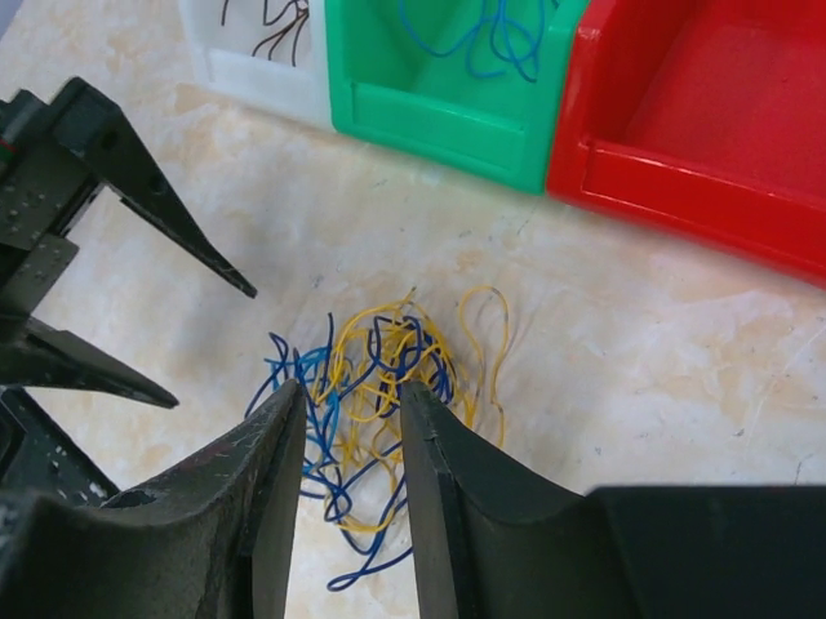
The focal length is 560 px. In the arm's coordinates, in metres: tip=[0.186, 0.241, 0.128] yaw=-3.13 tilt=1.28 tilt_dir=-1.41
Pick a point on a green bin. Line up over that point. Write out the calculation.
Green bin: at (454, 116)
Where the gripper would land: (474, 447)
Gap right in the picture: about 0.016 m (measured parallel to the ground, though from here the point appears left of the landing spot)
Gap up in the picture: about 0.137 m
Picture right, in the arm's axes = (cos(yaw), sin(yaw)) = (cos(-3.13), sin(-3.13)) = (-1.000, -0.012)
Picture up, in the arm's axes = (-sin(yaw), cos(yaw)) = (0.012, -1.000)
Move = gap right * picture right + gap up * picture up = 0.016 * (-1.000, -0.012) + 0.137 * (0.012, -1.000) = (-0.014, -0.137) m
New position = tip + move = (0.186, 0.241) + (-0.014, -0.137) = (0.172, 0.104) m
Distance to move = sqrt((-0.014)^2 + (-0.137)^2) = 0.138 m
Lined up before the move (within 0.02 m)? 0.138 >= 0.02, so no
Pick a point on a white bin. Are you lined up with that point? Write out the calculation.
White bin: at (283, 89)
Where the gripper would land: (474, 447)
Gap right in the picture: about -0.081 m
Gap up in the picture: about 0.194 m
Picture right, in the arm's axes = (cos(yaw), sin(yaw)) = (cos(-3.13), sin(-3.13)) = (-1.000, -0.012)
Picture up, in the arm's axes = (-sin(yaw), cos(yaw)) = (0.012, -1.000)
Move = gap right * picture right + gap up * picture up = -0.081 * (-1.000, -0.012) + 0.194 * (0.012, -1.000) = (0.083, -0.193) m
New position = tip + move = (0.186, 0.241) + (0.083, -0.193) = (0.269, 0.048) m
Distance to move = sqrt(0.083^2 + (-0.193)^2) = 0.210 m
Lined up (within 0.02 m)? 0.210 >= 0.02, so no
